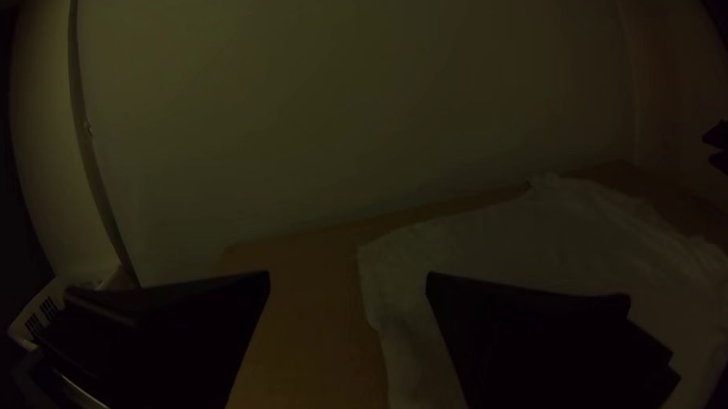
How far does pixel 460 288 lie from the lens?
79 millimetres

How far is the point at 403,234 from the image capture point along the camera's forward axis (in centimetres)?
45.7

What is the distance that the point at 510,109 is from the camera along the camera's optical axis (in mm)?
550

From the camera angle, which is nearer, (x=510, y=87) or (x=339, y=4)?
(x=339, y=4)

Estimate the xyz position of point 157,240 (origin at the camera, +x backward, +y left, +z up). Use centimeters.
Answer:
(-54.3, 51.6, -9.0)

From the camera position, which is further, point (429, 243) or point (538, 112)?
point (538, 112)

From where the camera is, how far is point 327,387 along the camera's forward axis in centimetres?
21.2

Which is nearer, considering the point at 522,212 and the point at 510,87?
the point at 522,212

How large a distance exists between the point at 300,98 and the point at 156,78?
329mm

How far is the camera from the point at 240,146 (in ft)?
1.636

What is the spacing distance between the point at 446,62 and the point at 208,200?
1.910 feet

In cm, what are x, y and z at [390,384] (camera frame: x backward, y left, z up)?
(-20.6, -2.6, -16.0)

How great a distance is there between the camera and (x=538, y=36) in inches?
19.00

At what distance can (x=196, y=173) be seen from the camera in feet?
1.647

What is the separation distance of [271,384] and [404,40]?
1.917 feet

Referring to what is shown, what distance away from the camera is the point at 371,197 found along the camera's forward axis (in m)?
0.584

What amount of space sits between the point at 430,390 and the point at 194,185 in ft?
1.861

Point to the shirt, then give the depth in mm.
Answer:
[491, 243], 382 mm
